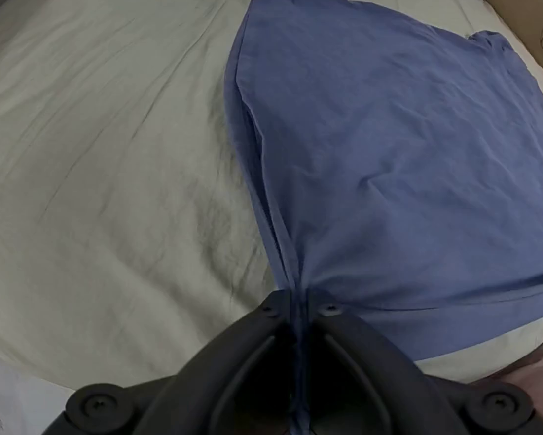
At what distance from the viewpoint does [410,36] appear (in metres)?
0.324

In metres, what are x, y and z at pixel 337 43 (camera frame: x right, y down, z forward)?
(0.076, -0.207, 0.285)

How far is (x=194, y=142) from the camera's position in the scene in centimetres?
22.7

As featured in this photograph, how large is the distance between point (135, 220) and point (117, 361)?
0.341 feet

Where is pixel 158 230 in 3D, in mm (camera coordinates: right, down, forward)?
(-83, 11, 199)

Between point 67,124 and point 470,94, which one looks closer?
point 67,124

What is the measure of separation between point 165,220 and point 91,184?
0.247 ft

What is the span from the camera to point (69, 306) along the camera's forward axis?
0.169 metres

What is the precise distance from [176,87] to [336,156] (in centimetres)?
16.8

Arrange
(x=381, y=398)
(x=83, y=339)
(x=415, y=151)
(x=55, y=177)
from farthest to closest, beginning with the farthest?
1. (x=415, y=151)
2. (x=55, y=177)
3. (x=83, y=339)
4. (x=381, y=398)

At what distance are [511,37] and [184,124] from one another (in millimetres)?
1004

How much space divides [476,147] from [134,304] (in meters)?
0.362

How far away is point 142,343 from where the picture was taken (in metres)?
0.170

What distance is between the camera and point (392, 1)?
0.408 metres

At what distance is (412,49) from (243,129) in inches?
11.36

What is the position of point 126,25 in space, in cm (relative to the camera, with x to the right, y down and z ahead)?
(-19.7, -23.7, 27.5)

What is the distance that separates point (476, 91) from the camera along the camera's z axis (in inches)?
11.91

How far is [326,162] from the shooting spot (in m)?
0.215

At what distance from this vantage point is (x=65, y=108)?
22.3 centimetres

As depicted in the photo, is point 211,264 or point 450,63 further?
point 450,63

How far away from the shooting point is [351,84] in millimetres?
263

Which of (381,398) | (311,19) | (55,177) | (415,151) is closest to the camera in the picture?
(381,398)
